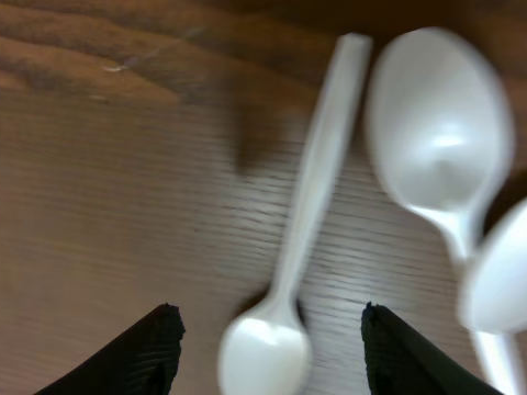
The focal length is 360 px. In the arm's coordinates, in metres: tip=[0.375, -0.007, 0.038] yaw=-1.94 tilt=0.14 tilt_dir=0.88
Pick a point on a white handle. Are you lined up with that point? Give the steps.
White handle: pixel (336, 109)
Spot straight below the gripper: (282, 234)
Error right in the image ~ 0.017 m
Error up in the image ~ 0.050 m
Image right, in the arm's axes = (cos(yaw), sin(yaw)) = (cos(-1.94), sin(-1.94)) = (-0.361, -0.933)
Image up, in the arm's axes = (-sin(yaw), cos(yaw)) = (0.933, -0.361)
Move = error right * image right + error up * image up = 0.017 * (-0.361, -0.933) + 0.050 * (0.933, -0.361) = (0.041, -0.034) m
New position = tip + move = (0.375, -0.007) + (0.041, -0.034) = (0.416, -0.041) m
Length of the move = sqrt(0.041**2 + (-0.034)**2) = 0.053 m
Lined up (within 0.02 m)? 0.053 >= 0.02, so no
